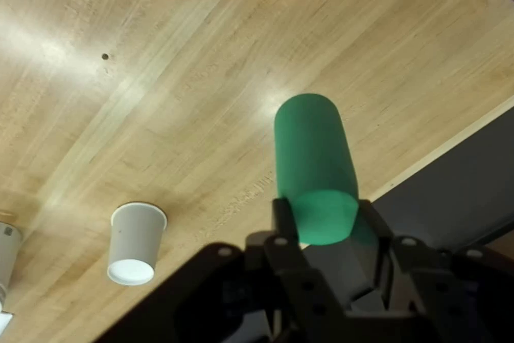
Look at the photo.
the upside-down white cup actual length (m): 0.112
required jaw opening for the upside-down white cup (m): 0.065
farther target (the green cylinder block, the upside-down white cup): upside-down white cup
